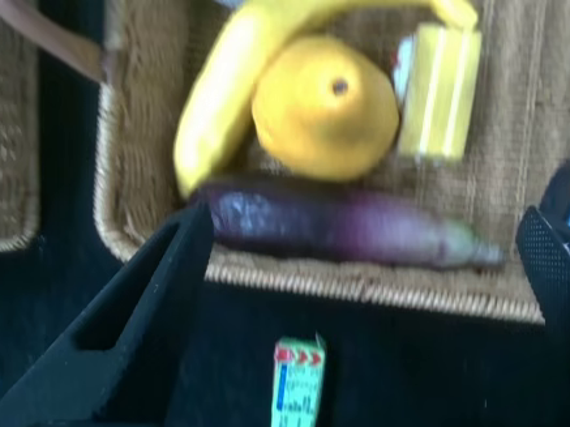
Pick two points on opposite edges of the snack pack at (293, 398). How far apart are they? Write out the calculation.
Physical size ≈ 2.8 cm
Edges: (273, 397), (320, 401)
Size in pixels = √((320 - 273)² + (401 - 397)²) = 47 px
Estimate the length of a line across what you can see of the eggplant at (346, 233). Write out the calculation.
Physical size ≈ 3.5 cm
Edges: (343, 261), (351, 193)
Size in pixels = √((351 - 343)² + (261 - 193)²) = 68 px
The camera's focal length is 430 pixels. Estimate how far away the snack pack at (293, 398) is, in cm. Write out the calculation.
Distance from the camera = focal length · physical size / size in pixels = 430 · 2.8 / 47 = 25.6 cm
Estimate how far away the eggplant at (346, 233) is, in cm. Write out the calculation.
Distance from the camera = focal length · physical size / size in pixels = 430 · 3.5 / 68 = 22.1 cm
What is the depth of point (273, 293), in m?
0.27
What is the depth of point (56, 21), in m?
0.27
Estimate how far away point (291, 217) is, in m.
0.21
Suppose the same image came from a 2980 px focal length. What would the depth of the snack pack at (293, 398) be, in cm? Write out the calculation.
Distance from the camera = focal length · physical size / size in pixels = 2980 · 2.8 / 47 = 177.5 cm
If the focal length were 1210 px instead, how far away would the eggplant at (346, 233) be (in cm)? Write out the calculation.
Distance from the camera = focal length · physical size / size in pixels = 1210 · 3.5 / 68 = 62.3 cm
